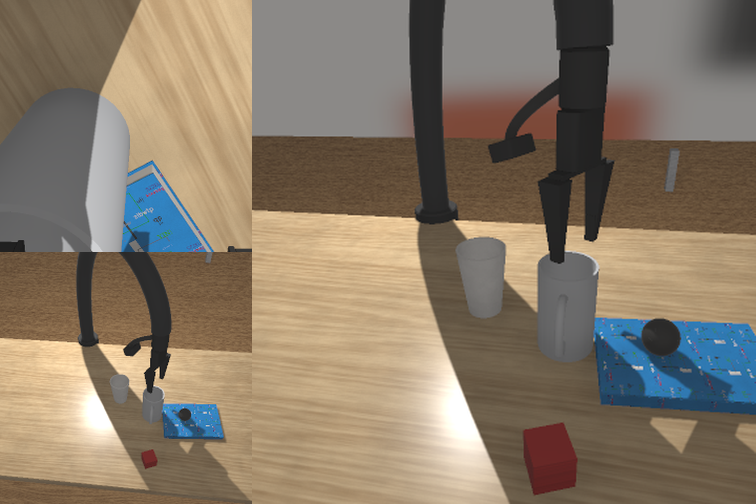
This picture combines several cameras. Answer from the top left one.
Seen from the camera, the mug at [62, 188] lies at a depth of 132 millimetres.
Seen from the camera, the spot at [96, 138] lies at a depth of 176 millimetres.
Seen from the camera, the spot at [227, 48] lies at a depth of 208 millimetres.
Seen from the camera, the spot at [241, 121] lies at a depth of 226 millimetres.
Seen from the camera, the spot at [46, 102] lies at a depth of 205 millimetres.
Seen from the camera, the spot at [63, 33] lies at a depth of 209 millimetres.
